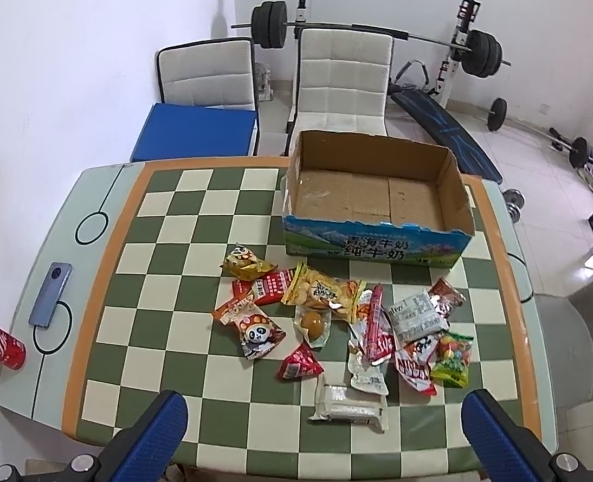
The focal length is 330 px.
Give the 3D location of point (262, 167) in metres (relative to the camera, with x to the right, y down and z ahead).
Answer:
(-0.081, -0.174, 0.765)

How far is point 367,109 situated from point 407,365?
1.23m

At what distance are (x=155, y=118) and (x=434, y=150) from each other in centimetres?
103.0

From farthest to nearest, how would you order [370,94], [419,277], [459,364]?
[370,94], [419,277], [459,364]

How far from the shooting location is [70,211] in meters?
0.72

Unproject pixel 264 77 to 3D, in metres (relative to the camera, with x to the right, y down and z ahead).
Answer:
(-0.243, -1.186, 2.186)

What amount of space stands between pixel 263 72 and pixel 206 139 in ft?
4.22

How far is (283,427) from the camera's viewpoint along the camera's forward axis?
436 mm

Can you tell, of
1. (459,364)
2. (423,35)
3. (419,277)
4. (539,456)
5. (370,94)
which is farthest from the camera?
(423,35)

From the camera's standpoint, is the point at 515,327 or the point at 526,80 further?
the point at 526,80

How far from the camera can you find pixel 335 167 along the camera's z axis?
0.74 metres

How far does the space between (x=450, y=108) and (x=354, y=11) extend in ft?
3.51

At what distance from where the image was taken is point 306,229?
1.830 feet

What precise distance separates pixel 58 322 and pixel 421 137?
7.104ft

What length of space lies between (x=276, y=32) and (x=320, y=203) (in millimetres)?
1466

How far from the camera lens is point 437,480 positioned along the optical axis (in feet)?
2.87

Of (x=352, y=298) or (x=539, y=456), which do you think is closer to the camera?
(x=539, y=456)

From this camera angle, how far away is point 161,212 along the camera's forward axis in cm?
69.3

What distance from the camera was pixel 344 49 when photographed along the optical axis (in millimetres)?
1211

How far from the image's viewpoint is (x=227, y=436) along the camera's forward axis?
1.398 feet

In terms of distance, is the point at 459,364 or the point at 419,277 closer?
the point at 459,364

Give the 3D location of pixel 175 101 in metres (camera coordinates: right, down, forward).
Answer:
(-0.513, -0.608, 1.260)

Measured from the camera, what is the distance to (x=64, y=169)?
734mm
